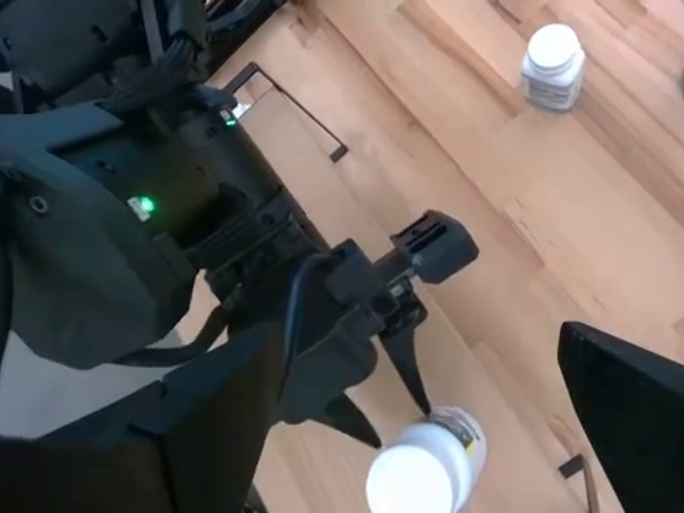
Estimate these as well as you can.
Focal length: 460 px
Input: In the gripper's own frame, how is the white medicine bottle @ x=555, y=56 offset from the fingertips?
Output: 13.2 centimeters to the right / 7.9 centimeters up / 32.4 centimeters forward
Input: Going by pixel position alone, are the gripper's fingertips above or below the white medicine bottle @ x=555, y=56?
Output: below
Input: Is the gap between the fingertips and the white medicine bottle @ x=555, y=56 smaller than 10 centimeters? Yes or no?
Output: no
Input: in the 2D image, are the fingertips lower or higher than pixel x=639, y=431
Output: higher
